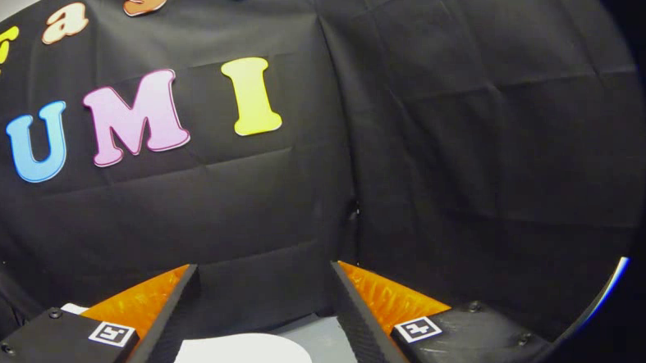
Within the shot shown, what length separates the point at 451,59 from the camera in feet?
1.923

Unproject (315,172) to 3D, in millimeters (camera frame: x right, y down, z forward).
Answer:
(-24, -34, 894)

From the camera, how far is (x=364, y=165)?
3.037ft

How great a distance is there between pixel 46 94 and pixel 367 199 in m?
1.279

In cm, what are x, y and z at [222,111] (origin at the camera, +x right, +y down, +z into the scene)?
(-30.7, -25.0, 76.9)

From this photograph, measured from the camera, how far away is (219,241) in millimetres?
783

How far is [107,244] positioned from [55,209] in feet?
0.814

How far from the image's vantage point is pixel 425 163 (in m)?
0.770

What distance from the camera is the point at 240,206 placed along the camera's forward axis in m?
0.798

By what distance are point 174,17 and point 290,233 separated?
1.000m

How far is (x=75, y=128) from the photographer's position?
583 millimetres

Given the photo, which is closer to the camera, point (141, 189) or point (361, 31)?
point (141, 189)

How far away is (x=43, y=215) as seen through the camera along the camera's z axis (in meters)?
0.543

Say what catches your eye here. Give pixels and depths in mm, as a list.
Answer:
- black cloth wall (225, 206): 781 mm

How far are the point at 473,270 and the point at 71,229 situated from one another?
1.281 m

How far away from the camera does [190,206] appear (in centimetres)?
74.3

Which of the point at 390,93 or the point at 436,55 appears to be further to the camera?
the point at 390,93
